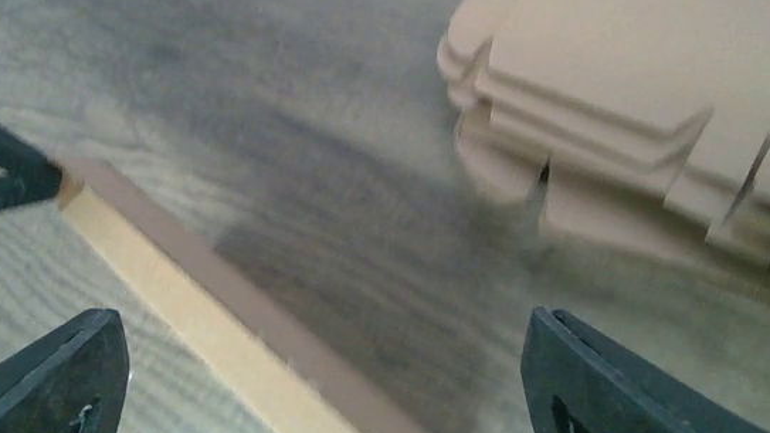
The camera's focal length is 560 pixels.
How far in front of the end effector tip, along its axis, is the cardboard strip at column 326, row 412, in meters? Approximately 0.057 m.
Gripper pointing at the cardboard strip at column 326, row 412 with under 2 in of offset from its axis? No.
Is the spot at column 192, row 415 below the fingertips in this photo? Yes.
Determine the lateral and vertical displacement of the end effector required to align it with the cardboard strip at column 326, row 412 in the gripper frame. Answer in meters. Right 0.001 m, down 0.088 m.
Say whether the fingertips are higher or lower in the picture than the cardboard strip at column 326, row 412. Higher.
